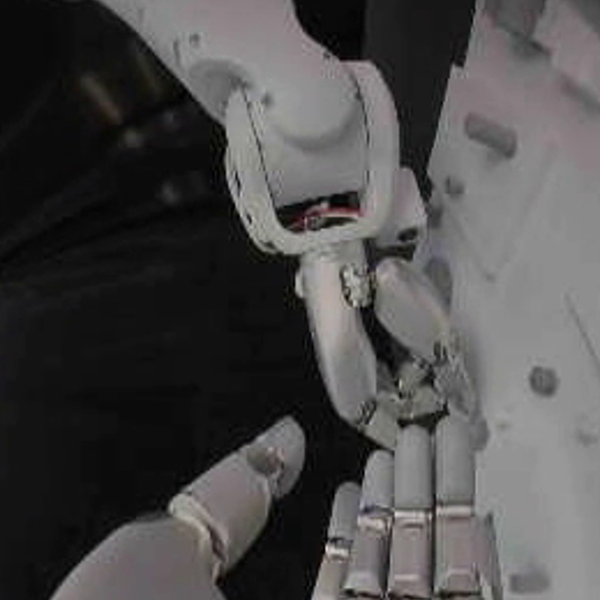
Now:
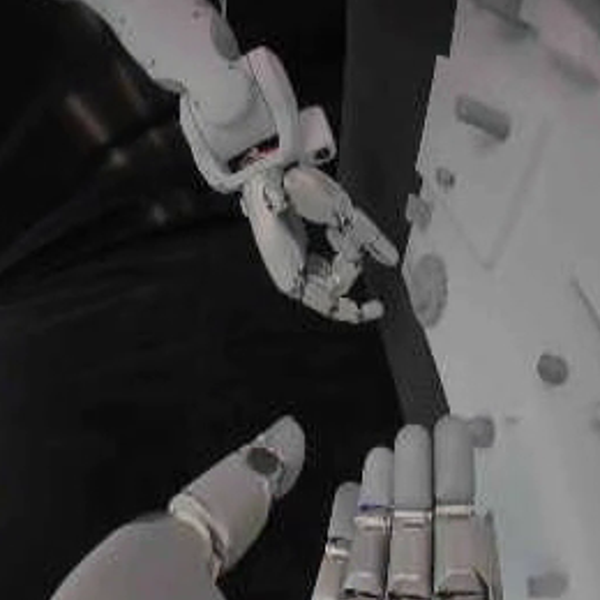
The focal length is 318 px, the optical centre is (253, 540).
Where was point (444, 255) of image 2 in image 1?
[449, 260]
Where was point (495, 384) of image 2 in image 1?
[489, 391]
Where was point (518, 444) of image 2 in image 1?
[508, 449]
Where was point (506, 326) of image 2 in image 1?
[503, 336]
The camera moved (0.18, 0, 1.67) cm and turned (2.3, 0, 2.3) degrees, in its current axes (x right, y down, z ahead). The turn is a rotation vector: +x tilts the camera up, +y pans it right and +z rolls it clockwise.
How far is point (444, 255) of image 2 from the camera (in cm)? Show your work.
Match in image 1: (449, 260)
Lens distortion: too large to triangulate
Depth by eye ≈ 23.1 cm
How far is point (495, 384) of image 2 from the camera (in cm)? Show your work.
Match in image 1: (489, 391)
Lens distortion: too large to triangulate
Depth by eye ≈ 18.3 cm
